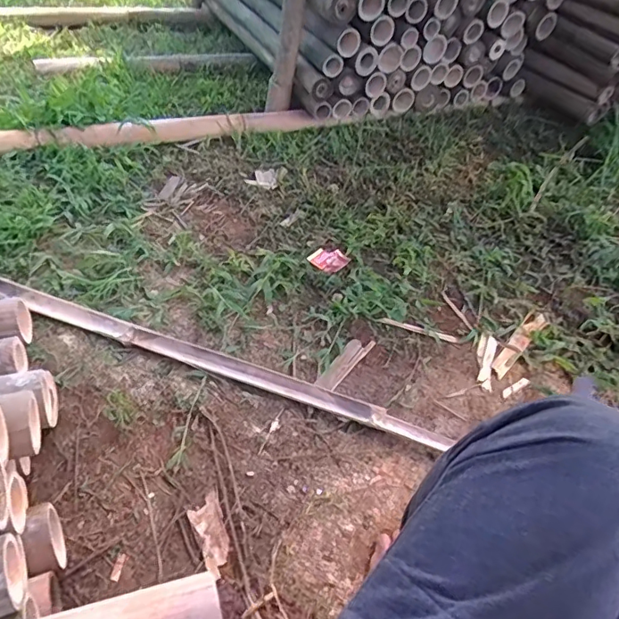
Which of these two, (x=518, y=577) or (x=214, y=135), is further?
(x=214, y=135)

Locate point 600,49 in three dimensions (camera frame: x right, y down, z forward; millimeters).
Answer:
(1057, -945, 1847)

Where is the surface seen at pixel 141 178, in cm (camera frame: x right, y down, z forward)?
(-42.9, -33.3, 127.4)

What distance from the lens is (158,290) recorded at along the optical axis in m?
1.03

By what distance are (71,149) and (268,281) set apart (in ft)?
2.13

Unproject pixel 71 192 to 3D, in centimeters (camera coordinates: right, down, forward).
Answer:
(-56.6, -27.9, 118.6)

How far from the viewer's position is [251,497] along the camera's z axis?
30.18 inches

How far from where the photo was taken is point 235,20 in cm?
211.2

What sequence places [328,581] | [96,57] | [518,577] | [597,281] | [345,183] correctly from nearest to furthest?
[518,577], [328,581], [597,281], [345,183], [96,57]

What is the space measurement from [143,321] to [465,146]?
4.204 feet

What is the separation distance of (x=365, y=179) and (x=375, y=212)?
17.3 centimetres

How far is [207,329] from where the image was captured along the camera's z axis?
3.165 feet

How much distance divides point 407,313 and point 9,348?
754 millimetres

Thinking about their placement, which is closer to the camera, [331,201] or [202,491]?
[202,491]

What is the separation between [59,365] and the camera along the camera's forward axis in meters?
0.87

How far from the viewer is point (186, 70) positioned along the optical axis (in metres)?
1.81

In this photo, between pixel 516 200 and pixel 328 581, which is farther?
pixel 516 200

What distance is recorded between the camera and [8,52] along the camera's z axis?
183.7 centimetres

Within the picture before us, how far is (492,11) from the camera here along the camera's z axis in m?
1.62

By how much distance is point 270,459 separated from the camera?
2.680 feet

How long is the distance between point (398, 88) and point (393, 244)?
26.33 inches

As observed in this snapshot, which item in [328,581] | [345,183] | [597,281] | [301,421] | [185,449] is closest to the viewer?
[328,581]

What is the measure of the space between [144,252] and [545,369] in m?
0.89
